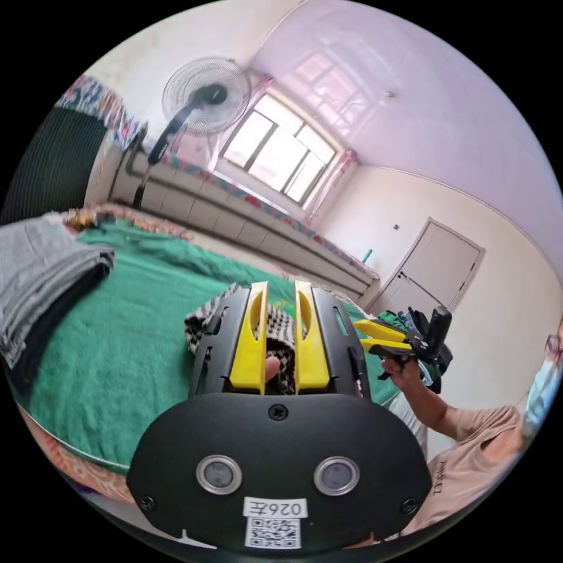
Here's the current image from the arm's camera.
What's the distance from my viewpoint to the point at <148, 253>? roughly 54 centimetres
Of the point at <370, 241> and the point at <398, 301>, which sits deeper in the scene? the point at <370, 241>
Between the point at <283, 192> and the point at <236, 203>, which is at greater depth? the point at <283, 192>
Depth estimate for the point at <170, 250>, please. roughly 64 centimetres
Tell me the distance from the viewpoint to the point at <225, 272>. roughly 79 centimetres
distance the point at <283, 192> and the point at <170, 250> roughly 400 centimetres
